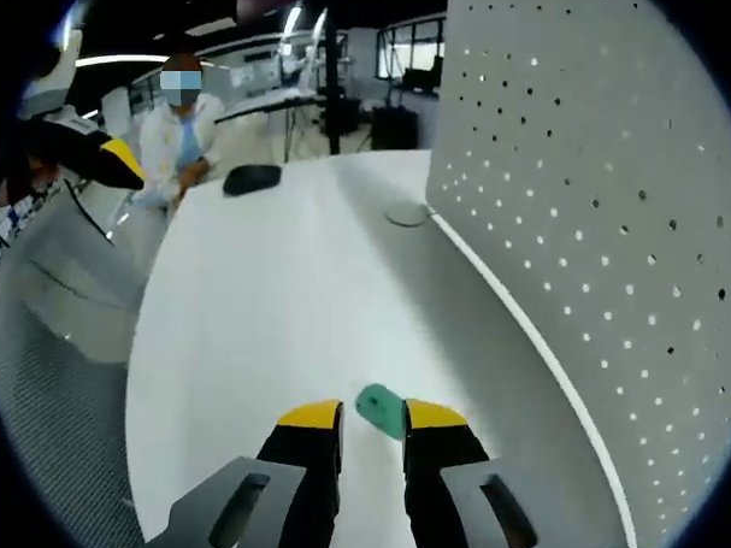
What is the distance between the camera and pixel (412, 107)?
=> About 212.7 centimetres.
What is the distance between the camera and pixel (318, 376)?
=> About 16.6 centimetres.
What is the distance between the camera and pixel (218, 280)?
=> About 22.7 centimetres.
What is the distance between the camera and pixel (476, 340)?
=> About 18.8 centimetres.
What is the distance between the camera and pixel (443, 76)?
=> About 19.7 centimetres.
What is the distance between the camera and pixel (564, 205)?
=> About 13.2 centimetres.
